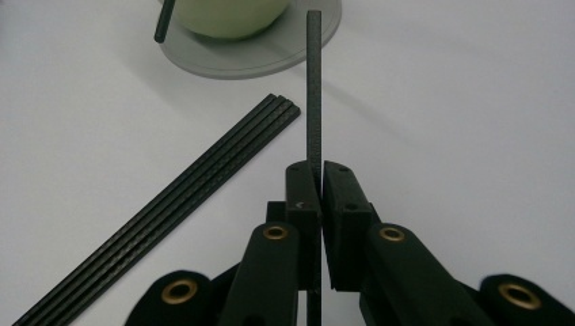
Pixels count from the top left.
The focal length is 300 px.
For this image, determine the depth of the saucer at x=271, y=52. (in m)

0.224 m

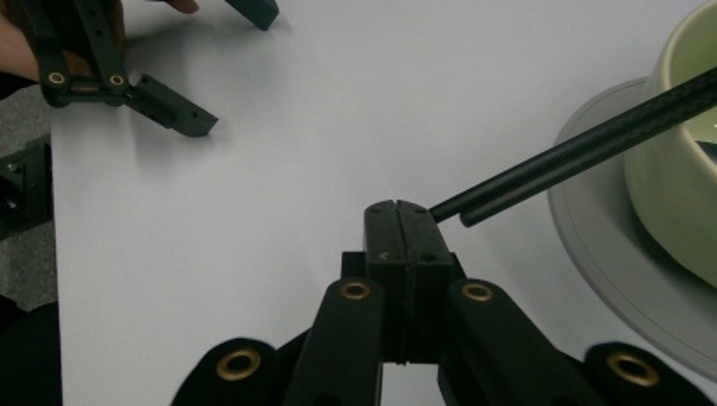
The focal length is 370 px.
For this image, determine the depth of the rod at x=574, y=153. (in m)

0.085 m

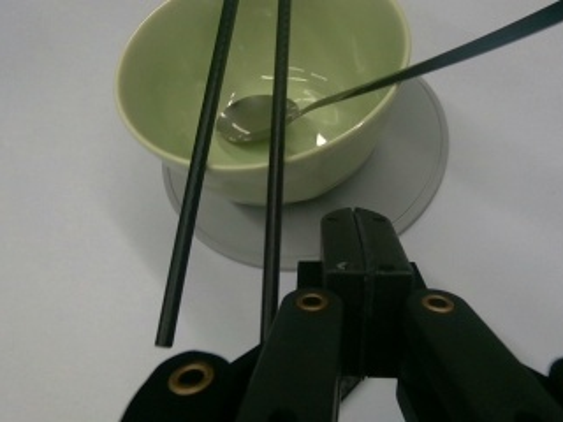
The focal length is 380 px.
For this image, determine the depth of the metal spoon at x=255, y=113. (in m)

0.206 m

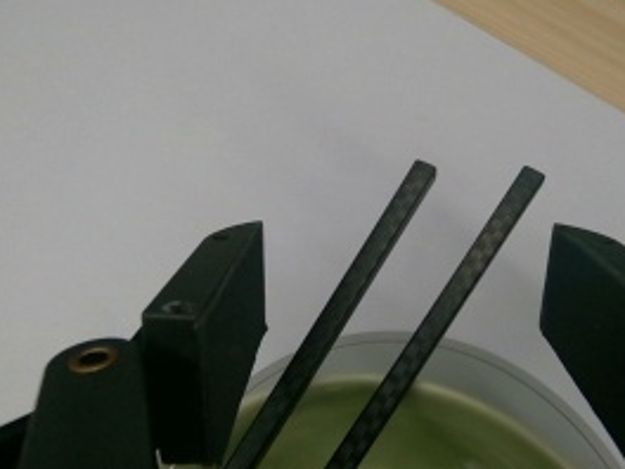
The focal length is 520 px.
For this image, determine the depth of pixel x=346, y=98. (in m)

0.244 m

